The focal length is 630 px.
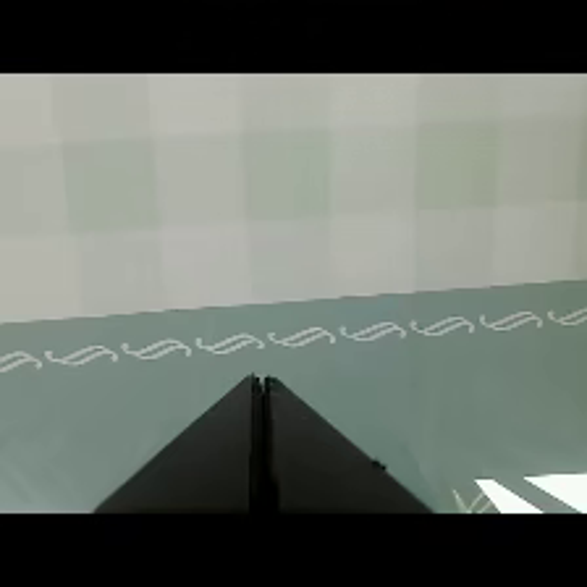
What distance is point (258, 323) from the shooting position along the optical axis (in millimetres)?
301

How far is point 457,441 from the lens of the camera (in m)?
0.33

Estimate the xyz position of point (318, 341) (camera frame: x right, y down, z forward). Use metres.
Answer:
(0.022, 0.019, 0.306)

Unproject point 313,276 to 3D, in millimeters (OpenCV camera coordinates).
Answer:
(19, -13, 298)

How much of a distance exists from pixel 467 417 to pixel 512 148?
5.31 inches

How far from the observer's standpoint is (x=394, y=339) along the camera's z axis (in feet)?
1.01

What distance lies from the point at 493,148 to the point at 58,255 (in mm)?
204

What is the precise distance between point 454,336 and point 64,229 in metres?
0.19

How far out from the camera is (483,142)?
0.29 meters

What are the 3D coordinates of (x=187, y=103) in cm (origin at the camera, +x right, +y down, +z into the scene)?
(-3.7, -8.7, 27.2)

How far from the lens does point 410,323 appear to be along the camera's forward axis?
1.009ft

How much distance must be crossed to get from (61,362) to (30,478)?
0.205 feet

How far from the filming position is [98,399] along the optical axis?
30.4cm

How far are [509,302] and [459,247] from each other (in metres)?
0.04

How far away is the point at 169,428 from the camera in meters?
0.31

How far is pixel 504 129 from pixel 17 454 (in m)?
0.28

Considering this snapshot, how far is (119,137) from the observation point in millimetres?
273

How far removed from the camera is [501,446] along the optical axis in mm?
328
